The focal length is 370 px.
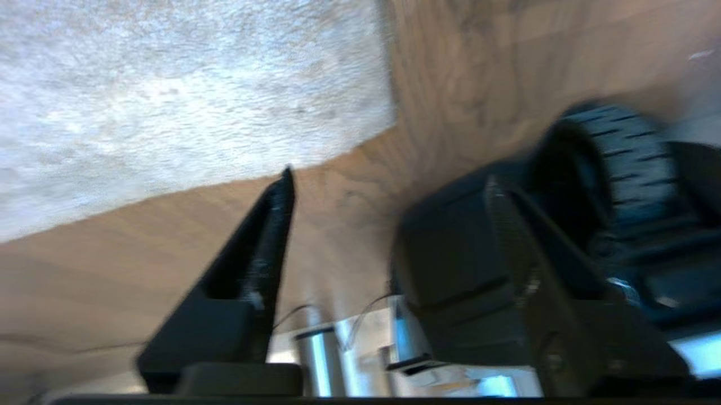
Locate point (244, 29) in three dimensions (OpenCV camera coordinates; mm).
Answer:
(-78, -119, 241)

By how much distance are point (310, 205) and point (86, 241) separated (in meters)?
0.292

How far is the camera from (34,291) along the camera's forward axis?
578mm

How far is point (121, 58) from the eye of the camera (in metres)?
0.241

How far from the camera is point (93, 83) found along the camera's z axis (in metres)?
0.253

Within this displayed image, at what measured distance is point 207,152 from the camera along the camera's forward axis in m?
0.340

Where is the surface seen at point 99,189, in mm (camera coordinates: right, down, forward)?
(-260, -19, 359)

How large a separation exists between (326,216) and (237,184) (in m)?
0.165

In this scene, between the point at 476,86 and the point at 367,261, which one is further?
the point at 367,261

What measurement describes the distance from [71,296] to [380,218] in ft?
1.808

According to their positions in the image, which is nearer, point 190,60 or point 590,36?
point 190,60

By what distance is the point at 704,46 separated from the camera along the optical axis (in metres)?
0.388

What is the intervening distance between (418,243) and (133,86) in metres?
0.396

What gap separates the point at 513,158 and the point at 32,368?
133.5cm

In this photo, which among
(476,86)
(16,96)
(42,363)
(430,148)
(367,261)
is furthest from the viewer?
(42,363)

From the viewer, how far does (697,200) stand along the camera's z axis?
1.061 ft

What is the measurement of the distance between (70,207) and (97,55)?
0.216 meters

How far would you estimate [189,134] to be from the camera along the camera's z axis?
0.315m

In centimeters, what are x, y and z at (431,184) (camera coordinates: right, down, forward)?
(10.3, -3.5, 53.8)

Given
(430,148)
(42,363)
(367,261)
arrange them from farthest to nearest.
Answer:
(42,363)
(367,261)
(430,148)

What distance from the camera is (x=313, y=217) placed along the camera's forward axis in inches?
21.64

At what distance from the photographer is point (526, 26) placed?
1.020 feet
